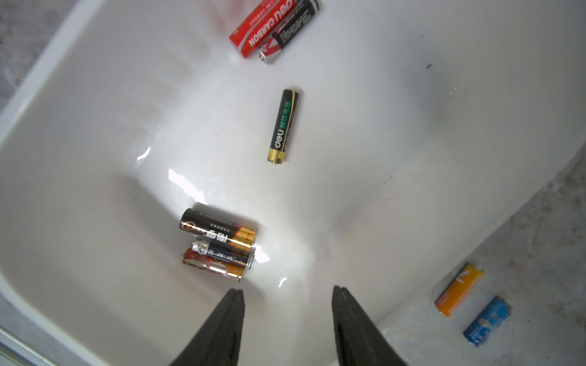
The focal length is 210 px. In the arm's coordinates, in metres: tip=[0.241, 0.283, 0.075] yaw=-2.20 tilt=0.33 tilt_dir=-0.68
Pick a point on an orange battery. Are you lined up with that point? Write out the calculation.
Orange battery: pixel (471, 275)
Going straight down, the gripper lands at: (288, 243)
Offset right in the image ≈ 0.140 m
Offset up in the image ≈ -0.023 m
Image right, in the arm's axes = (cos(yaw), sin(yaw)) = (cos(-2.20), sin(-2.20)) = (-0.589, -0.808)
Image up, in the arm's axes = (-sin(yaw), cos(yaw)) = (0.808, -0.589)
Move = offset right · image right + offset up · image up = 0.140 · (-0.589, -0.808) + (-0.023) · (0.808, -0.589) = (-0.101, -0.100) m
Target = tip + move = (0.241, 0.283) + (-0.101, -0.100) = (0.140, 0.183) m
Length of the move = √((-0.101)² + (-0.100)²) = 0.142 m
Lined up (within 0.02 m)? 0.142 ≥ 0.02, so no
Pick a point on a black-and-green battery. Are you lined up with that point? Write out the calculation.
Black-and-green battery: pixel (290, 98)
Going straight down, the gripper lands at: (288, 243)
Offset right in the image ≈ 0.000 m
Offset up in the image ≈ 0.093 m
Image right, in the arm's axes = (cos(yaw), sin(yaw)) = (cos(-2.20), sin(-2.20)) = (-0.589, -0.808)
Image up, in the arm's axes = (-sin(yaw), cos(yaw)) = (0.808, -0.589)
Move = offset right · image right + offset up · image up = 0.000 · (-0.589, -0.808) + 0.093 · (0.808, -0.589) = (0.075, -0.055) m
Target = tip + move = (0.241, 0.283) + (0.075, -0.055) = (0.316, 0.228) m
Length of the move = √(0.075² + (-0.055)²) = 0.093 m
Lined up (within 0.02 m)? 0.093 ≥ 0.02, so no
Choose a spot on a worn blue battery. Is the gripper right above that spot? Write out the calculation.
Worn blue battery: pixel (495, 313)
Going straight down, the gripper lands at: (288, 243)
Offset right in the image ≈ 0.166 m
Offset up in the image ≈ -0.055 m
Image right, in the arm's axes = (cos(yaw), sin(yaw)) = (cos(-2.20), sin(-2.20)) = (-0.589, -0.808)
Image up, in the arm's axes = (-sin(yaw), cos(yaw)) = (0.808, -0.589)
Move = offset right · image right + offset up · image up = 0.166 · (-0.589, -0.808) + (-0.055) · (0.808, -0.589) = (-0.142, -0.102) m
Target = tip + move = (0.241, 0.283) + (-0.142, -0.102) = (0.099, 0.181) m
Length of the move = √((-0.142)² + (-0.102)²) = 0.175 m
Lined up (within 0.02 m)? 0.175 ≥ 0.02, so no
